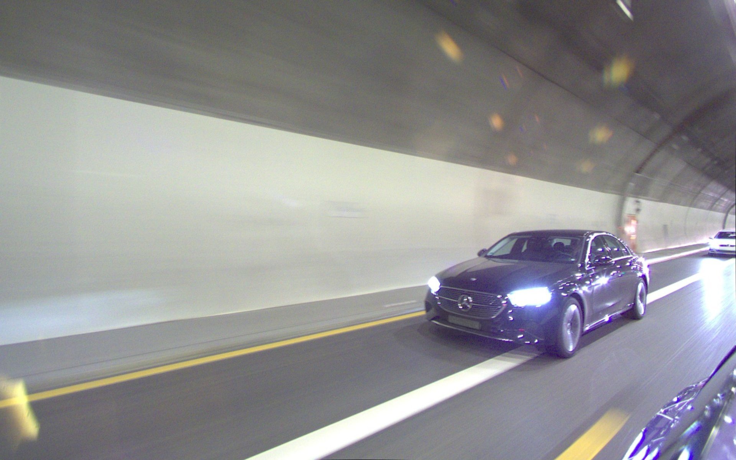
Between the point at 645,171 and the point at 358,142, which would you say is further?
the point at 645,171

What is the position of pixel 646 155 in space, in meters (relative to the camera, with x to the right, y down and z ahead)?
(13.52, -3.22, 18.12)

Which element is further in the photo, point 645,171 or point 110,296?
point 645,171

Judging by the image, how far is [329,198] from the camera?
756 centimetres

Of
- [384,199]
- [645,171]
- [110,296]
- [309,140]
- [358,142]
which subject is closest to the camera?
[110,296]

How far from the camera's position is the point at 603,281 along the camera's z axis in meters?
5.26

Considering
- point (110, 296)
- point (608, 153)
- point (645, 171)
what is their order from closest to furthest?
point (110, 296) → point (608, 153) → point (645, 171)

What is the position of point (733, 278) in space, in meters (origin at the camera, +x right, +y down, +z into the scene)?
(11.19, 1.52, 11.51)

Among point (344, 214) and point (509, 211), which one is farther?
point (509, 211)

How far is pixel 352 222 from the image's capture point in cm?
791

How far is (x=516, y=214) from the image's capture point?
40.9 feet

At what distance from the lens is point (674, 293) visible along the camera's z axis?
346 inches

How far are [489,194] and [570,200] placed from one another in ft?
19.4

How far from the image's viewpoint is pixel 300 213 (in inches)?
282

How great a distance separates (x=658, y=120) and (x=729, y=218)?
43.0 m

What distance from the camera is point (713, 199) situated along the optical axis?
34562 millimetres

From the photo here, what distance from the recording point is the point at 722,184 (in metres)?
32.3

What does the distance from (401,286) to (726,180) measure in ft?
125

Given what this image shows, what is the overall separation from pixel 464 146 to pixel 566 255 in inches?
179

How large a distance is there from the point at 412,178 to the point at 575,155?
331 inches

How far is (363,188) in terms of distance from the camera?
8.15 metres

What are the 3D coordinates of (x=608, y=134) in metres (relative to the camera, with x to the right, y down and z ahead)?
(9.22, -3.29, 14.31)

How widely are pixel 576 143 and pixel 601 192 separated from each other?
494 centimetres
